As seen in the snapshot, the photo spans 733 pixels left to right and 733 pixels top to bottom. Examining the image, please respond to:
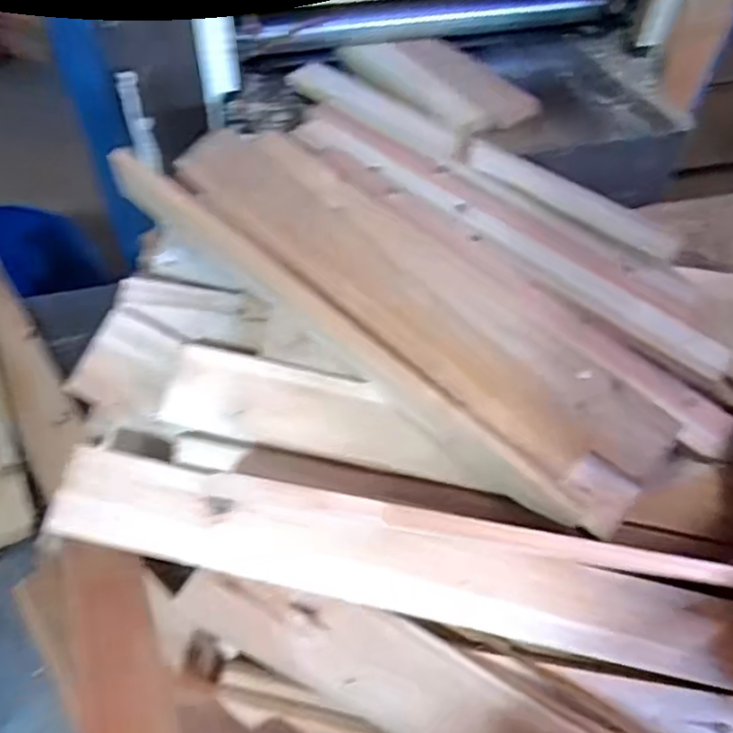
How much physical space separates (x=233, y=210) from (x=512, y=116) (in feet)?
1.382

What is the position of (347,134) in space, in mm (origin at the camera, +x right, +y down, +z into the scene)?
(-21, -256, 754)

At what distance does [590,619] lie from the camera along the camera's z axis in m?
0.550

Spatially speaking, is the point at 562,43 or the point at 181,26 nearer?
the point at 181,26

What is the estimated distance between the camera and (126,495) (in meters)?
0.522

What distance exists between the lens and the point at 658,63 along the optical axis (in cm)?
92.0

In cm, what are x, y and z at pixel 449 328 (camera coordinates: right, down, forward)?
(7.3, -3.4, 60.1)

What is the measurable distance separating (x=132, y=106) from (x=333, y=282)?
1.286 ft

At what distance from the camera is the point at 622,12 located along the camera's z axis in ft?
2.999

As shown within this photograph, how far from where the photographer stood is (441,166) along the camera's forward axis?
0.732 meters

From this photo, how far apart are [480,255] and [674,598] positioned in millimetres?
344

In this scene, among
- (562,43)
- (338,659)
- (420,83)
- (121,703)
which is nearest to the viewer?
(121,703)

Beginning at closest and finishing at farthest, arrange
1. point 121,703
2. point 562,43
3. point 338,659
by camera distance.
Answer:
point 121,703
point 338,659
point 562,43

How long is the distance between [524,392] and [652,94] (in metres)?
0.545

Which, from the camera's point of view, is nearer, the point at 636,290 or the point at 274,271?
the point at 274,271

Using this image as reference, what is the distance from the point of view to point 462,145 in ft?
2.553

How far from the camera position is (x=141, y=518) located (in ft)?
1.717

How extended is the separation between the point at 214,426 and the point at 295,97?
0.468m

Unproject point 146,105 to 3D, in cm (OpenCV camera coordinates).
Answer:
(-25.8, -30.6, 79.9)

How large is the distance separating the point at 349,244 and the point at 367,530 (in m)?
0.253

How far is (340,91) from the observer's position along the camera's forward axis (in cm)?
83.5

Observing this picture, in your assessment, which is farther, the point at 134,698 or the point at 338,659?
the point at 338,659

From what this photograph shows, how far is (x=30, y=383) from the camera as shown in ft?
2.767
